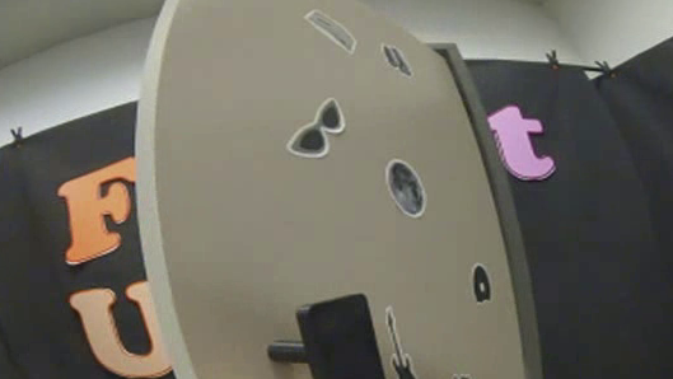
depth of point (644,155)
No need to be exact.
~88 cm
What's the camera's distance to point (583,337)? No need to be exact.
~77 cm
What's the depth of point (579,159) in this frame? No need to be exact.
~93 cm
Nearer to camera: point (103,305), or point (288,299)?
point (288,299)
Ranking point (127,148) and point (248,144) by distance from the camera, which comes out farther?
point (127,148)
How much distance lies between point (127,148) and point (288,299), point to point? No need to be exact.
~91 cm
